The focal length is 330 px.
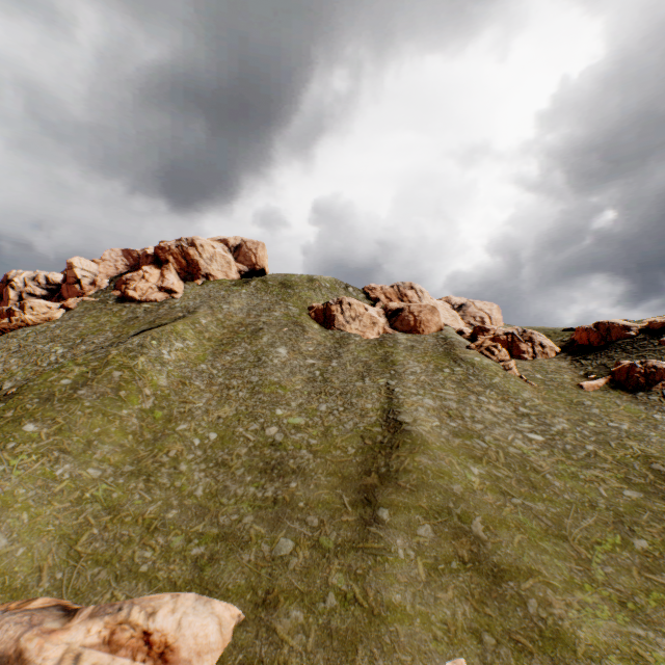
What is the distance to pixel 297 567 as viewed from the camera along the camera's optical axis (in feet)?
62.4

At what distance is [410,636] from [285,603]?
6.33 meters

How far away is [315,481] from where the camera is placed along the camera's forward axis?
25781 millimetres

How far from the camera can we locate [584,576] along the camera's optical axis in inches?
699

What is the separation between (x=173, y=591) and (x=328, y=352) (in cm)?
3478

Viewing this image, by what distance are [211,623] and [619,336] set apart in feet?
195

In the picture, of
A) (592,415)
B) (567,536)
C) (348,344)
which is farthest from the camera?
(348,344)

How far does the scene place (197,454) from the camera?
2986 centimetres

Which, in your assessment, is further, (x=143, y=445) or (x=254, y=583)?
(x=143, y=445)

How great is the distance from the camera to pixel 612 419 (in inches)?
1299

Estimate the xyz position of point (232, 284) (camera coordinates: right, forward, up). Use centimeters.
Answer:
(-2311, 7662, 1113)

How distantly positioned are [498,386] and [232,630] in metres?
35.1

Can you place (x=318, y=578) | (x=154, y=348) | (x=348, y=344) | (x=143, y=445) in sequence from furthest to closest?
(x=348, y=344)
(x=154, y=348)
(x=143, y=445)
(x=318, y=578)

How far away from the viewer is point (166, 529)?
73.7ft

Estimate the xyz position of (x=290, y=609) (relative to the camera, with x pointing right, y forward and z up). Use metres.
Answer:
(-2.13, 16.81, -14.00)

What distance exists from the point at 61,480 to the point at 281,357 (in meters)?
27.2

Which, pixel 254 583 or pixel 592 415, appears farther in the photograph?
pixel 592 415

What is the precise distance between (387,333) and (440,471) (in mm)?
34677

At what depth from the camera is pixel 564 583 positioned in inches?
680

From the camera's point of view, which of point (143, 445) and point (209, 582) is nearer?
point (209, 582)

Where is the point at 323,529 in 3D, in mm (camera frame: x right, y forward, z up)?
(-569, 21406, -12677)

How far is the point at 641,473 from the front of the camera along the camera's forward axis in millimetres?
25203

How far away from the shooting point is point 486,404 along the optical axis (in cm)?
3591
